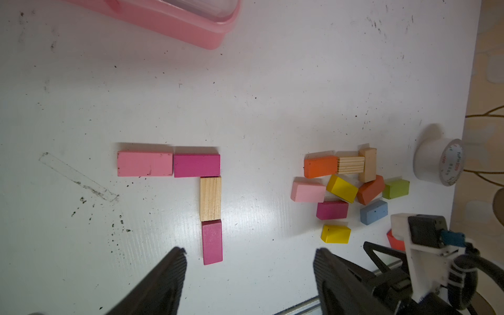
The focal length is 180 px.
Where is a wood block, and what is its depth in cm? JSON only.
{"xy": [210, 184], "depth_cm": 24.6}
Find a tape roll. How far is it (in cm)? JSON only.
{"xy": [440, 155], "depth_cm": 35.4}
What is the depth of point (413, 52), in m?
0.35
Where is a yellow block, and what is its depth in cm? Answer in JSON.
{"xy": [340, 187], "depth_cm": 31.9}
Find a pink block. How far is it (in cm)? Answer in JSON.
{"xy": [137, 164], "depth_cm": 21.3}
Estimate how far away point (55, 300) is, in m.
0.22
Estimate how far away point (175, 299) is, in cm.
8.4
